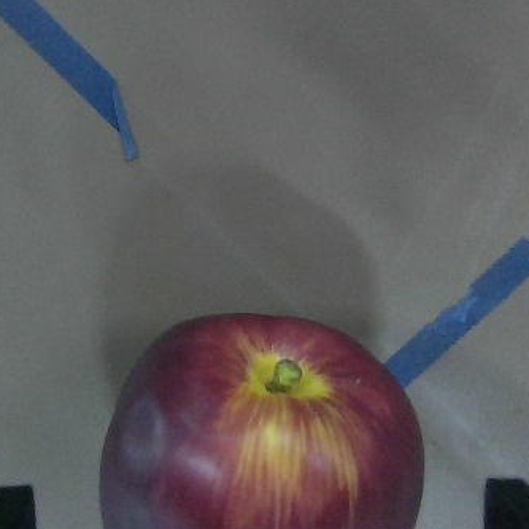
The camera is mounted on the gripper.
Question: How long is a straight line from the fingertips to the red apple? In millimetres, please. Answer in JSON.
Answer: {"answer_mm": 12}

